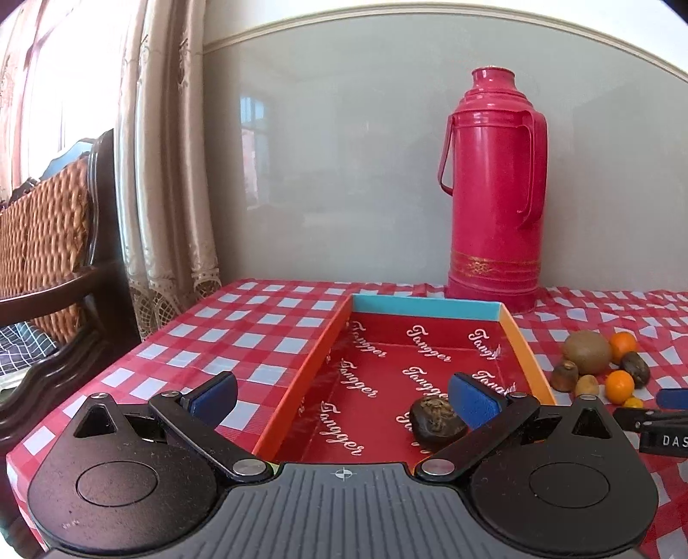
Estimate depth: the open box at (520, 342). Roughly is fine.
238 mm.
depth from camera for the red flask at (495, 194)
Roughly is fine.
371 mm.
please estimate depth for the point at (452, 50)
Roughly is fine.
428 mm.
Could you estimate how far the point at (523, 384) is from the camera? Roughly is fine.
216 mm.
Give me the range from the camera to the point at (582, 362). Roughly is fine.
252 mm.
